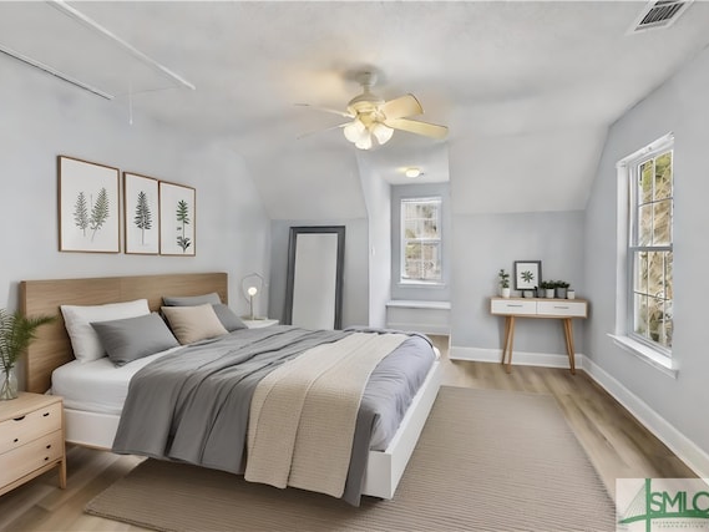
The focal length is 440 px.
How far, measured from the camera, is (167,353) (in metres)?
3.01

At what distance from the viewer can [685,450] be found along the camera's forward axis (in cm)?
272

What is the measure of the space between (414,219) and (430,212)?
0.30 m

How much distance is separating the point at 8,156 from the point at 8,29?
2.40ft

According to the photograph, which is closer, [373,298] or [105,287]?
[105,287]

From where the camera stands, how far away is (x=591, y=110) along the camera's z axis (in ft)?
12.2

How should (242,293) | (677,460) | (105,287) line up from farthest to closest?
1. (242,293)
2. (105,287)
3. (677,460)

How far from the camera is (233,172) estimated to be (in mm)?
5048

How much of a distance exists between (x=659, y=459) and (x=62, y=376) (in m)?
3.75

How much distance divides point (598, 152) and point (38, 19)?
4631 millimetres

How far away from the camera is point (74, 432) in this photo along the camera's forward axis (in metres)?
2.57

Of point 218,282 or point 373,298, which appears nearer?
point 218,282

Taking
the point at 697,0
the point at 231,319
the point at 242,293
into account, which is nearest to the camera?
the point at 697,0

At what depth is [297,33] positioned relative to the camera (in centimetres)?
238

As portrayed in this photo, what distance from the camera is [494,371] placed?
4.89 meters

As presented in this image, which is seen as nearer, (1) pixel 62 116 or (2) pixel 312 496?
(2) pixel 312 496

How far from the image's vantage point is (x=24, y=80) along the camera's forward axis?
107 inches

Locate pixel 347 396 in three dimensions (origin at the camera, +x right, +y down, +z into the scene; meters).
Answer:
(-0.04, 0.66, 2.21)

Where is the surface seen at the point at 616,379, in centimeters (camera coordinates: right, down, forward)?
(237, 103, 400)

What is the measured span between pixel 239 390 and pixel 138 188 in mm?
2219

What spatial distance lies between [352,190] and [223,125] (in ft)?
6.16

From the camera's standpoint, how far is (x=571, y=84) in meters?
3.14

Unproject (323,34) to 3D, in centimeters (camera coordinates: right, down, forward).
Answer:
(-17, -127, 239)
